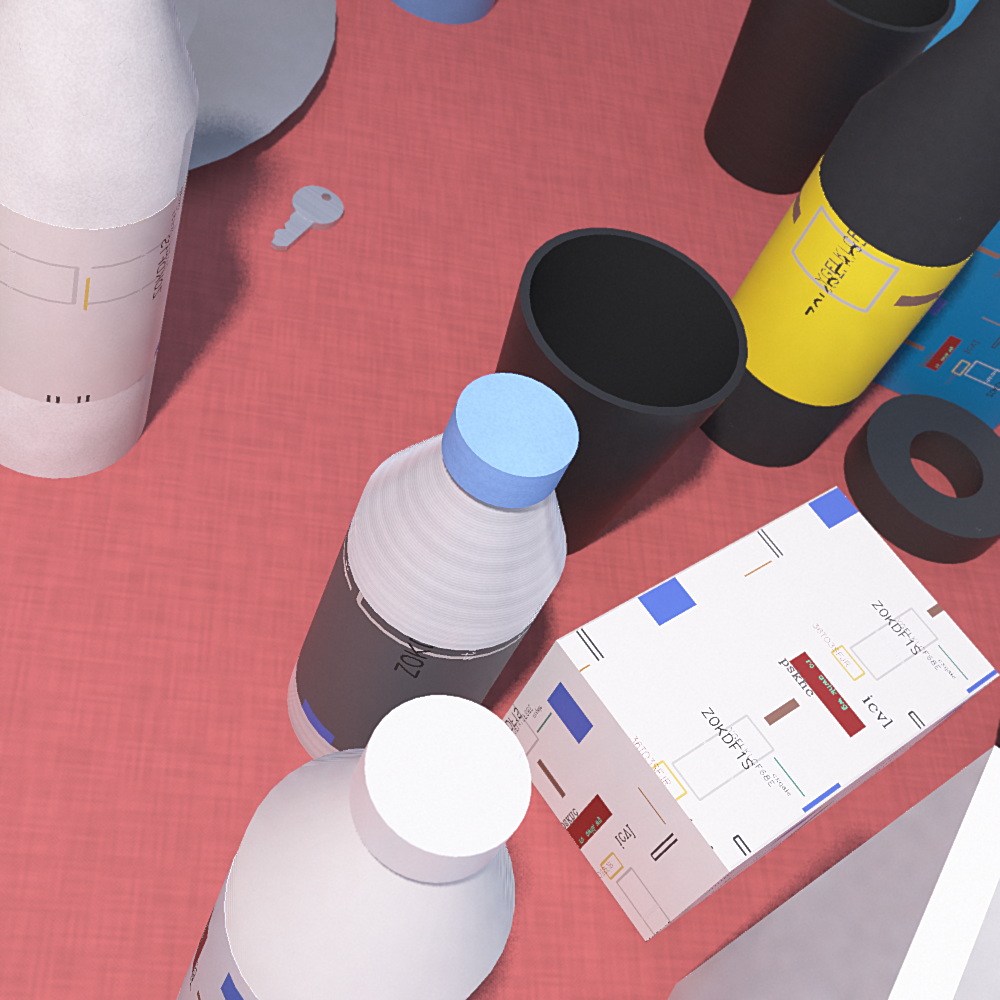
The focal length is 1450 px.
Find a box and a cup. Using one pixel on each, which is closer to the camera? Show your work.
Box: at (738, 704), depth ≈ 41.8 cm
Cup: at (626, 349), depth ≈ 49.2 cm
Compare the depths: 41.8 < 49.2
Answer: box
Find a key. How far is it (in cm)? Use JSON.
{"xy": [308, 215], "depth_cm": 55.8}
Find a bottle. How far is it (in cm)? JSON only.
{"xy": [375, 868], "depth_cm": 25.9}
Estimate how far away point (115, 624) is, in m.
0.442
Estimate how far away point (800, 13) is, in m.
0.580
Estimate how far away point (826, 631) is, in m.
0.443
